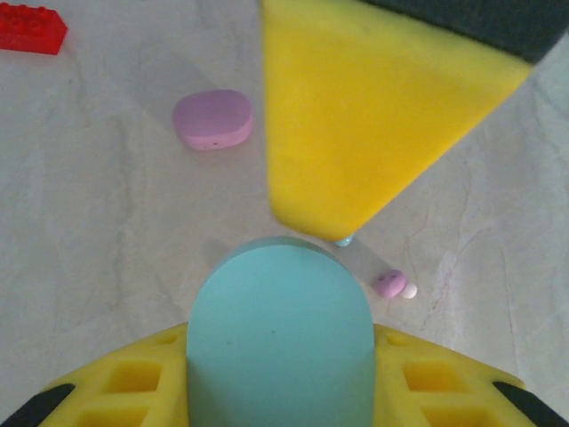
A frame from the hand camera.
viewer distance to the red brick at [31, 28]: 11.4 inches
the purple case at [213, 118] width: 2.3 inches
the red brick at [31, 28]–the purple case at [213, 118] distance: 7.2 inches
